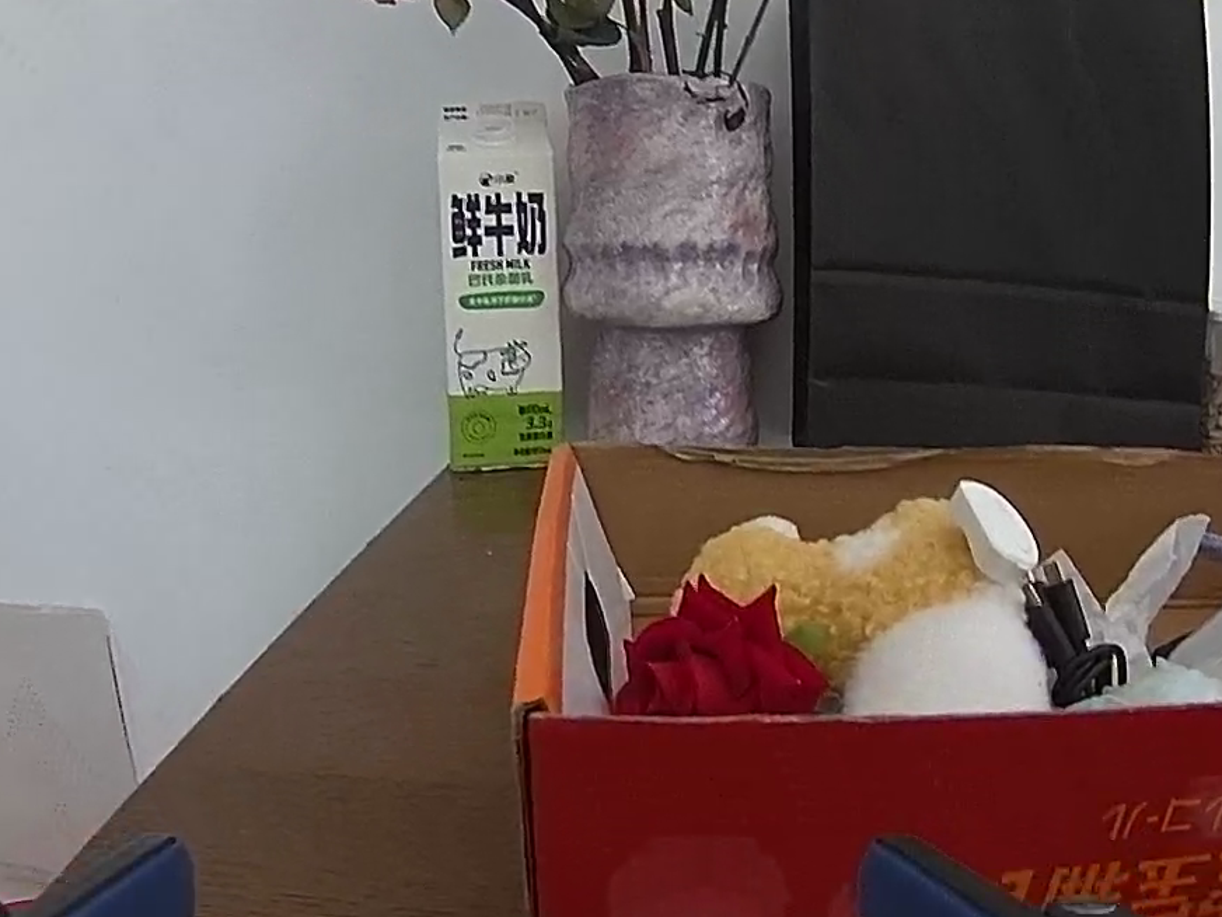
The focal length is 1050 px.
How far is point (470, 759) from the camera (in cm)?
31.9
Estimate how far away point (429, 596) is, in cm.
45.6
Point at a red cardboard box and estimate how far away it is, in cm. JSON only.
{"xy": [1071, 840], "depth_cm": 18.7}
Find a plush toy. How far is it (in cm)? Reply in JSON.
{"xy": [889, 588], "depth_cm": 26.0}
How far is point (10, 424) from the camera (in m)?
0.832
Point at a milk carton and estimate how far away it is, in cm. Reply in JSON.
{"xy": [503, 293], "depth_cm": 62.5}
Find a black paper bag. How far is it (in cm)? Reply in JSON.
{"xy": [1001, 209], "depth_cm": 53.9}
